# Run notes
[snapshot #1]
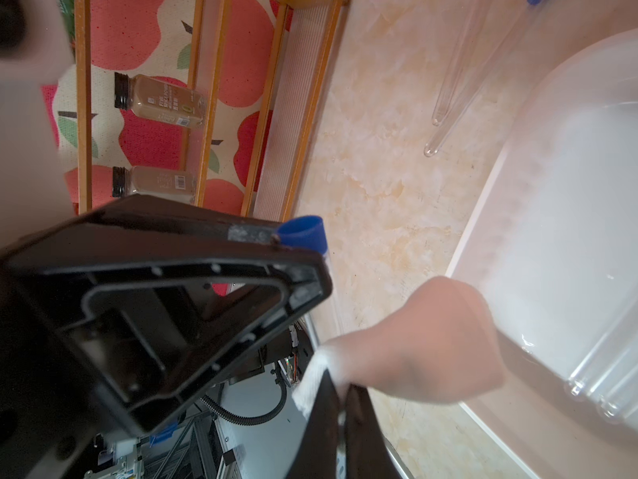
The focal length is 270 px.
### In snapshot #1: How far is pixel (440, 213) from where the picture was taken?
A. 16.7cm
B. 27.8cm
B. 27.8cm

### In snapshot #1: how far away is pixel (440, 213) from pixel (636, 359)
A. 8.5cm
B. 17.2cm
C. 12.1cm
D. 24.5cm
B. 17.2cm

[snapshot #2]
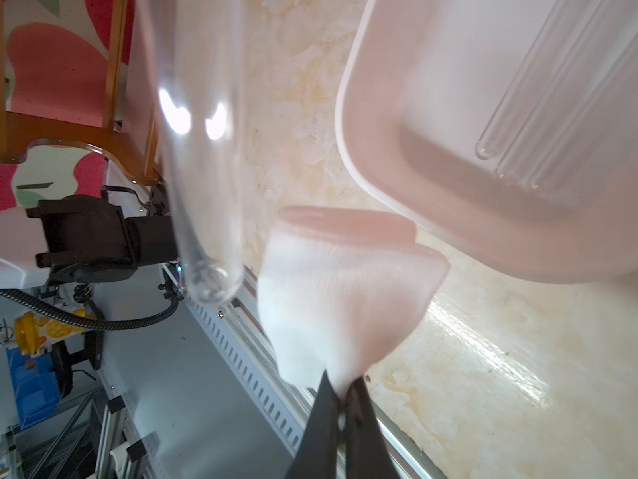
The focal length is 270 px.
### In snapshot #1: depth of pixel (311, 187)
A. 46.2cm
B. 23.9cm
A. 46.2cm

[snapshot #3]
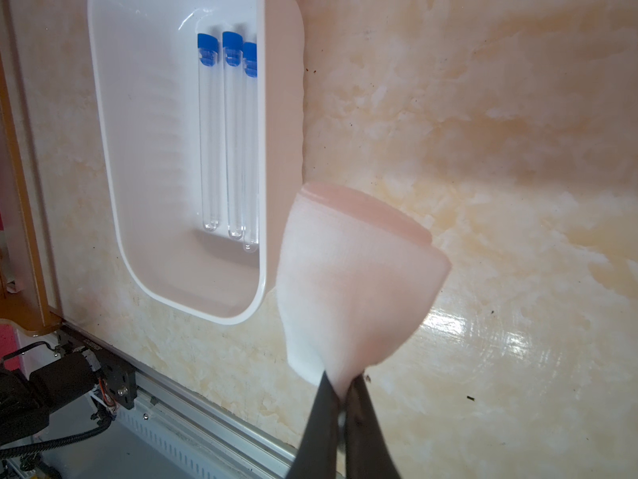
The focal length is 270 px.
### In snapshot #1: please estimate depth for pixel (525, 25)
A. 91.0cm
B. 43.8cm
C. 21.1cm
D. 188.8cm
C. 21.1cm

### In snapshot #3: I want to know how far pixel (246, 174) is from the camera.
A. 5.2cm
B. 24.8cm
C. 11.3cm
B. 24.8cm

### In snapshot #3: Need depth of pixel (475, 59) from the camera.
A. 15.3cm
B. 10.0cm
A. 15.3cm

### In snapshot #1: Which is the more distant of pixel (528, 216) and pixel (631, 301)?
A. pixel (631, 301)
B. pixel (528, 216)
B. pixel (528, 216)

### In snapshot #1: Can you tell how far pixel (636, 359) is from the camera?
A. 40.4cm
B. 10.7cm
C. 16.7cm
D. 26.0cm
C. 16.7cm

